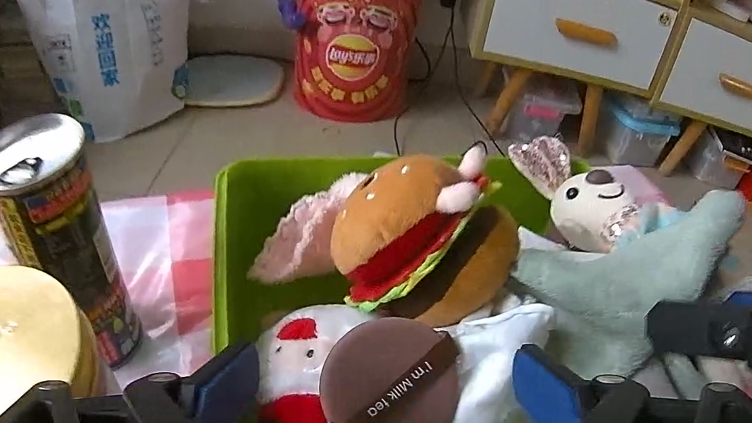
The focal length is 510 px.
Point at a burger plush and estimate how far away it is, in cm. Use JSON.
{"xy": [418, 243], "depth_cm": 20.0}
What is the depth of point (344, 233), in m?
0.211
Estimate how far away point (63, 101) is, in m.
0.873
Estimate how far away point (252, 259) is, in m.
0.277
